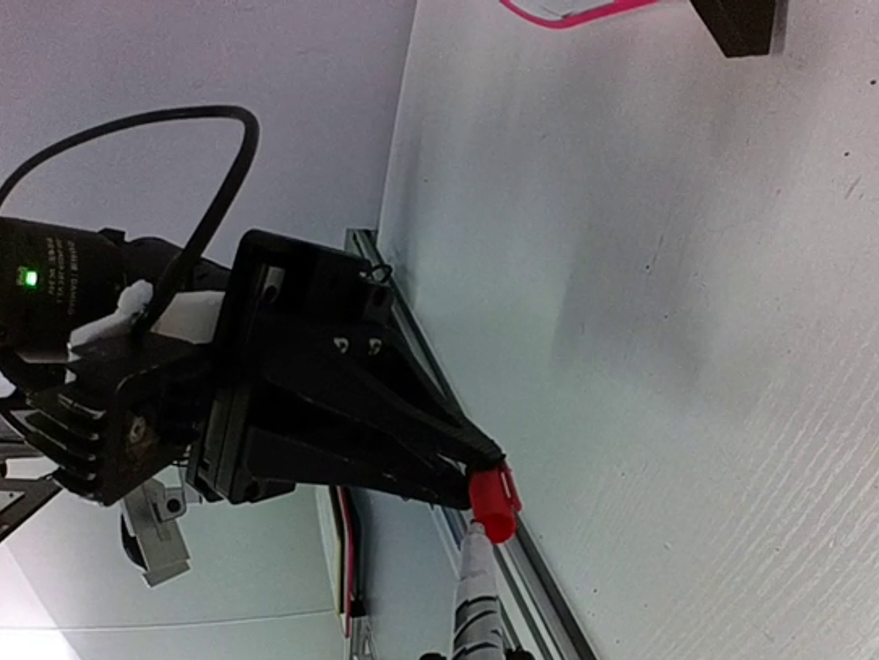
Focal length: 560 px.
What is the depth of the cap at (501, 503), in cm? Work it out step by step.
Actual size: about 1.4 cm
Opposite edges: (473, 511), (519, 499)
Size in pixels = sqrt((519 - 473)^2 + (511 - 499)^2) = 48 px
Depth = focal length * actual size / size in pixels = 560 * 1.4 / 48 = 16.3 cm
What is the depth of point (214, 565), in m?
1.43
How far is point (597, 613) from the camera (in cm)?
26.8
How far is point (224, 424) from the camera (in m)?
0.18
